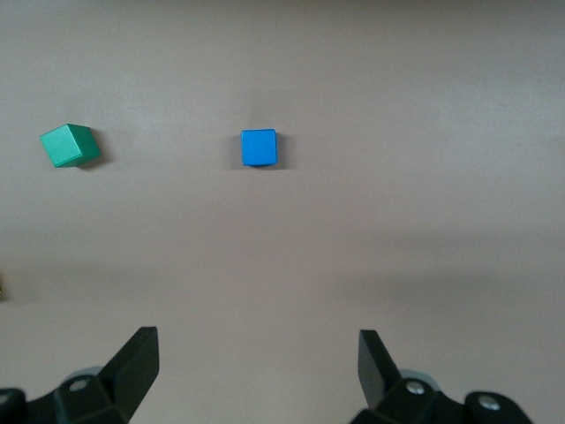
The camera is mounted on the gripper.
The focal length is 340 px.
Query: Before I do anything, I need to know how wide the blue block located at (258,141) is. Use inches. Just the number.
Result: 1.8
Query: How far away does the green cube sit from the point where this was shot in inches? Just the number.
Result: 19.5
